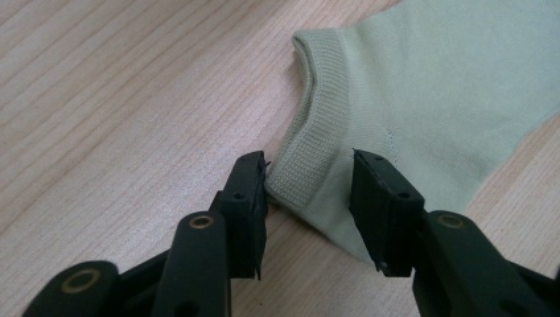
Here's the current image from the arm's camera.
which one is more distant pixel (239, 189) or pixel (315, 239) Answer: Pixel (315, 239)
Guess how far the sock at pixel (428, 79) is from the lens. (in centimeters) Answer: 10.9 cm
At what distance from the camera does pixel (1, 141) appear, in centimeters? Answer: 10.9 cm
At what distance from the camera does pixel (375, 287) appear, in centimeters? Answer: 11.0 cm
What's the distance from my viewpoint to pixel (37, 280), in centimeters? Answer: 10.3 cm
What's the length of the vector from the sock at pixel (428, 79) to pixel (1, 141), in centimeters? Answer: 16.5 cm
